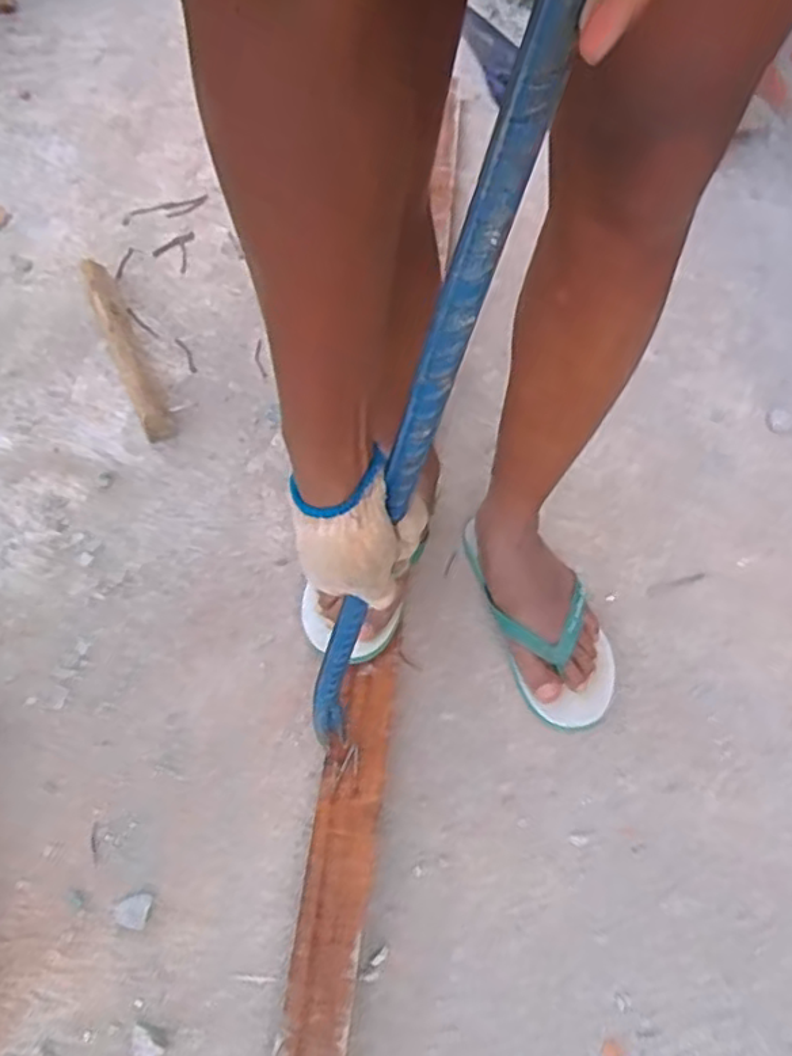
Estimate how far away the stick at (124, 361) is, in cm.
101.3
